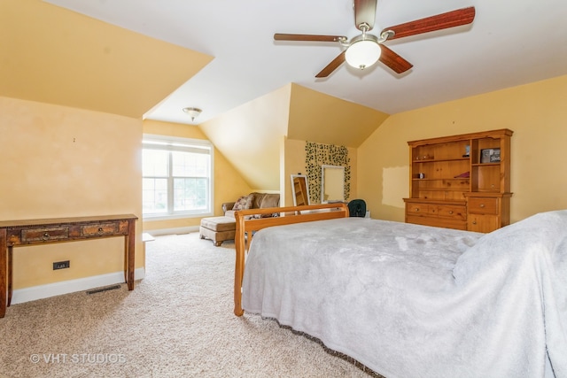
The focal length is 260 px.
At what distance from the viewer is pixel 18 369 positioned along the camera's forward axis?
1.67 m

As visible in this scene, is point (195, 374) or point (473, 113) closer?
point (195, 374)

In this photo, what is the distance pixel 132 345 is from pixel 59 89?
8.65 feet

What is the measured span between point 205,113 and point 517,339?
5.46 metres

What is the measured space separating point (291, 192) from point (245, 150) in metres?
1.81

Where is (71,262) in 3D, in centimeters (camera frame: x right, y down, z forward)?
(-242, 84, 293)

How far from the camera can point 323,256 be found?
5.50ft

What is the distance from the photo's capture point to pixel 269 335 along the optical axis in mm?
2062

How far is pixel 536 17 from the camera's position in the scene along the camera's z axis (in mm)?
2271

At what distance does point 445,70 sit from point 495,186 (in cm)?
212

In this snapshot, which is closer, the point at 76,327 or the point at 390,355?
the point at 390,355

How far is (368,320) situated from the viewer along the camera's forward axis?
4.53 ft

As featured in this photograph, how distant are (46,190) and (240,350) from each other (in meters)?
2.70

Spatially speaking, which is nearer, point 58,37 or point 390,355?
point 390,355

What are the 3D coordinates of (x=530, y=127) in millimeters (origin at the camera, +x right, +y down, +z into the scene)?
(3605, -893, 3750)

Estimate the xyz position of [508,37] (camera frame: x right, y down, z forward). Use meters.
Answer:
(2.26, -1.52, 2.58)

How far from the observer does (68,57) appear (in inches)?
97.0

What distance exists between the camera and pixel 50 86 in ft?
8.62

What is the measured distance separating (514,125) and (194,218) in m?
6.54

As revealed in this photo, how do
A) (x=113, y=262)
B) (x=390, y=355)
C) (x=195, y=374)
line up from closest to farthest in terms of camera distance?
1. (x=390, y=355)
2. (x=195, y=374)
3. (x=113, y=262)

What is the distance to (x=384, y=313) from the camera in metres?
1.32

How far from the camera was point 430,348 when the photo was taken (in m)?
1.16

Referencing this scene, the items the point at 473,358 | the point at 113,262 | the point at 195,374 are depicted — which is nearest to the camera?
the point at 473,358
